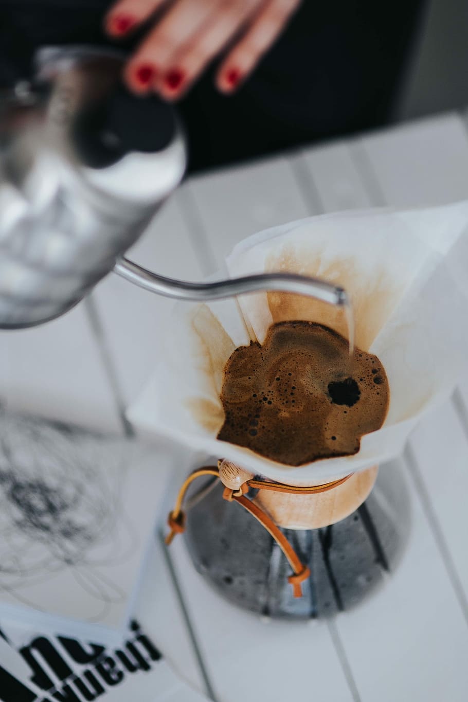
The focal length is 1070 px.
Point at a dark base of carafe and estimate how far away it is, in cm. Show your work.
Position in the image: (321, 549)
Endpoints: (195, 563), (406, 542)
Apparent size = sqrt((406 - 195)**2 + (563 - 542)**2) = 212 px
True size ~ 12.8 cm
Distance from the camera = focal length * true size / apparent size = 1070 * 12.8 / 212 = 64.6 cm
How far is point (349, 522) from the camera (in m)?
0.617
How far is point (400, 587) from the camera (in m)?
0.701
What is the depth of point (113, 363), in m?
0.786
